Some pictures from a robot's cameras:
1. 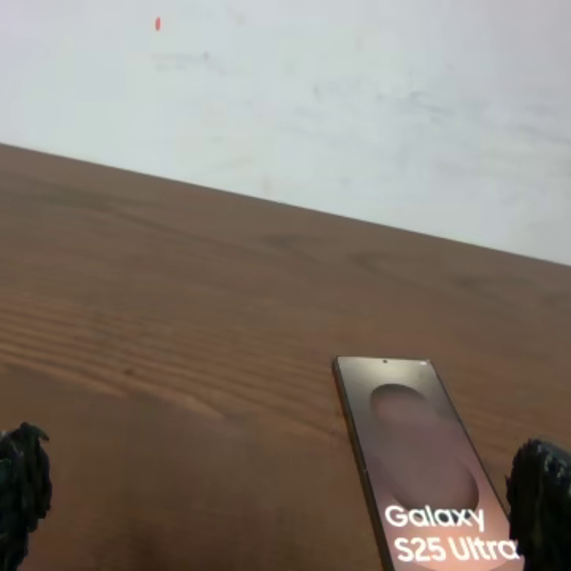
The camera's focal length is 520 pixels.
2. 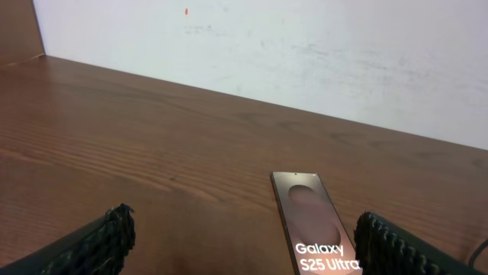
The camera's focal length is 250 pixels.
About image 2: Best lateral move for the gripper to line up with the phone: right.
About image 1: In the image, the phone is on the right.
